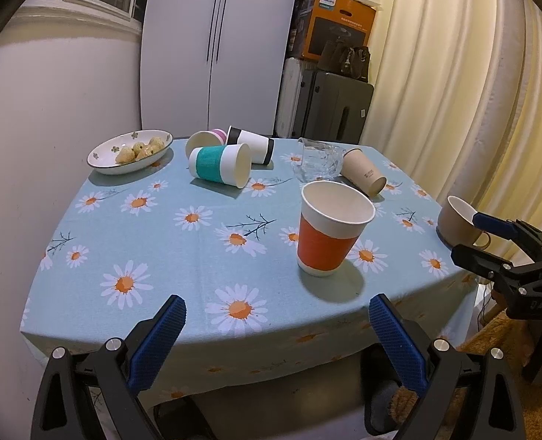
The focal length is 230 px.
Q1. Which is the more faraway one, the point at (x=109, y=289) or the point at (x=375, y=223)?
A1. The point at (x=375, y=223)

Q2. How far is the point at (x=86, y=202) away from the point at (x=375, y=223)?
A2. 19.8 inches

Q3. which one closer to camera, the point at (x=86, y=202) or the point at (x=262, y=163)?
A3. The point at (x=86, y=202)

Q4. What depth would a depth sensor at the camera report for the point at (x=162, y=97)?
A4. 51.0 inches

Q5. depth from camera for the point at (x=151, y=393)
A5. 8.8 inches

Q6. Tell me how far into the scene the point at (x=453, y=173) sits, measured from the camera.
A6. 29.0 inches

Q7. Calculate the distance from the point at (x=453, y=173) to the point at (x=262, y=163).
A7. 33.4 inches

